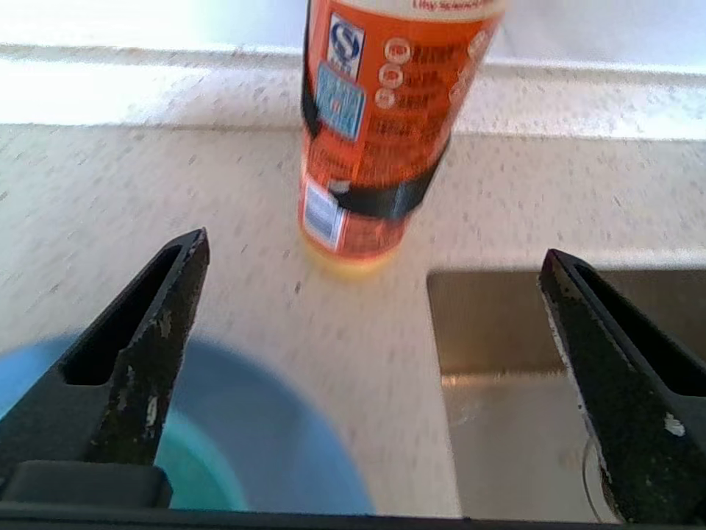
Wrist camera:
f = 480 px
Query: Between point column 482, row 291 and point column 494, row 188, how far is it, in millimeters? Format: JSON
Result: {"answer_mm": 66}
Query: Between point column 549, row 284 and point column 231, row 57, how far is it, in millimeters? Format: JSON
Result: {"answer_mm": 212}
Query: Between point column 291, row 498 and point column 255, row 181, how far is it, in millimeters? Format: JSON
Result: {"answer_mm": 166}
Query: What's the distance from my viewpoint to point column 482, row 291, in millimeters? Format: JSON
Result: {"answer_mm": 280}
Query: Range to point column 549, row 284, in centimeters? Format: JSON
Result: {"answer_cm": 11.6}
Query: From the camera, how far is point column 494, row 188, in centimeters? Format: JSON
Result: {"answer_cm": 29.9}
